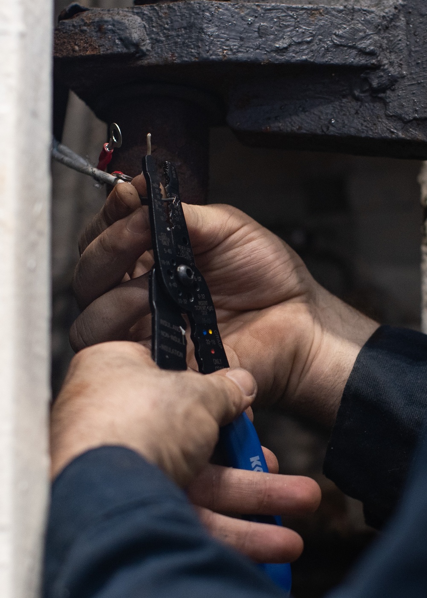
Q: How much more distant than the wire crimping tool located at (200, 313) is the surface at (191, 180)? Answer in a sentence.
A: The additional distance from the camera to the surface at (191, 180), beyond the wire crimping tool located at (200, 313), is 55 millimetres.
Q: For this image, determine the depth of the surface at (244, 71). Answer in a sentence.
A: The photo places the surface at (244, 71) at a depth of 298 millimetres.
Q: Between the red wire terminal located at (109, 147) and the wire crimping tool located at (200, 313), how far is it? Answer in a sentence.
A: The wire crimping tool located at (200, 313) and the red wire terminal located at (109, 147) sit about 93 millimetres from each other.
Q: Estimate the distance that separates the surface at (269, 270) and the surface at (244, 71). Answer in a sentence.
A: Measured point to point, the surface at (269, 270) and the surface at (244, 71) are 102 millimetres apart.
